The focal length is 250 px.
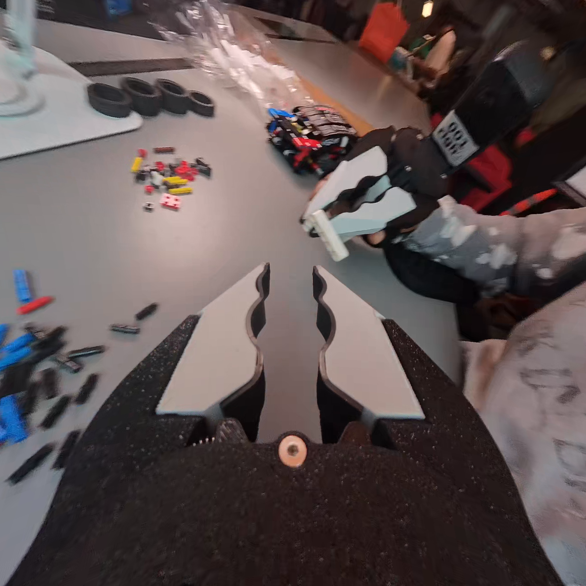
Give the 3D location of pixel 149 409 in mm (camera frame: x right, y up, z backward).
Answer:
(-37, -30, -64)

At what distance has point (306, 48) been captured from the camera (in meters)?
0.830

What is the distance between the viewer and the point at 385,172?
21.3 cm

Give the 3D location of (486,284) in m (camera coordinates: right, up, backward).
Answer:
(0.299, 0.013, -0.381)

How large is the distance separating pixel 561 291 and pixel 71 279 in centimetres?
51.1

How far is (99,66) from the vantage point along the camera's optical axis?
1.083ft

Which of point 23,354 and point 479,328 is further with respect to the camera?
point 479,328

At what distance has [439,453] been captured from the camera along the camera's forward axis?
0.055m

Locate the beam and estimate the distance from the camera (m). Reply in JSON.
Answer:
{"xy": [326, 236], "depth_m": 0.175}

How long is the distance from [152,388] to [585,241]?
0.440 m

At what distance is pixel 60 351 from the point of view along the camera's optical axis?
0.480 ft

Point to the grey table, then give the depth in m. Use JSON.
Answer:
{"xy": [222, 254], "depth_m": 0.239}

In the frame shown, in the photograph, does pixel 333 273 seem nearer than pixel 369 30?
Yes

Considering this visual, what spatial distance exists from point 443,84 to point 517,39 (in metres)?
3.376

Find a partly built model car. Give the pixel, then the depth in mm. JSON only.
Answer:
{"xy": [311, 140], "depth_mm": 363}

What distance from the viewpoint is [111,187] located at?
0.230m

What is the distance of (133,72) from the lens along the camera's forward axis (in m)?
0.358

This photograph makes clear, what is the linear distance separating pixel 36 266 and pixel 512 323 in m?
2.351

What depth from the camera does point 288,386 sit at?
0.193 m

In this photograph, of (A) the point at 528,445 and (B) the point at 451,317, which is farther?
(B) the point at 451,317
